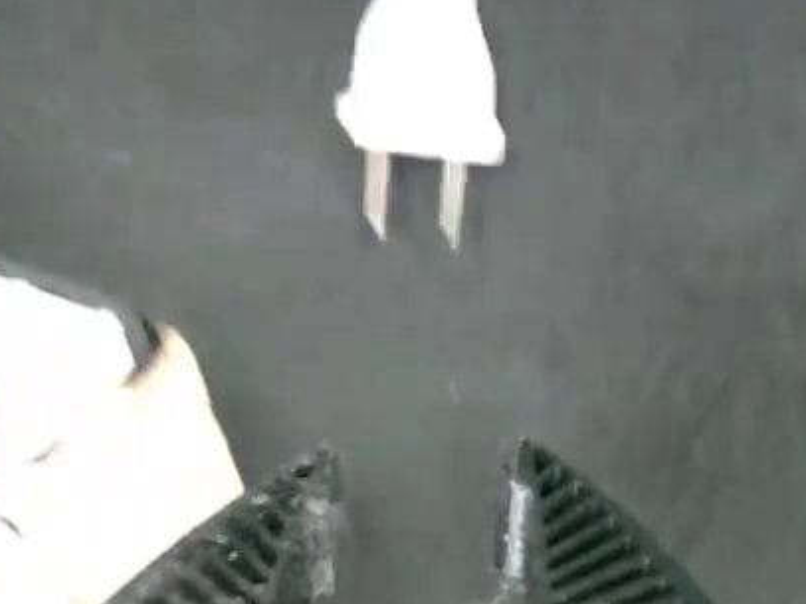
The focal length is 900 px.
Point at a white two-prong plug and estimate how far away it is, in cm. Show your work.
Location: (422, 86)
Opposite edges: (349, 82), (493, 66)
Size in pixels = √((493 - 349)² + (82 - 66)²) = 145 px
Physical size ≈ 2.3 cm
Distance = focal length · physical size / size in pixels = 900 · 2.3 / 145 = 14.3 cm
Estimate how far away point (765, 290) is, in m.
0.16
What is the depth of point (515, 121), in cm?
15.0
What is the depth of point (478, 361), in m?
0.17
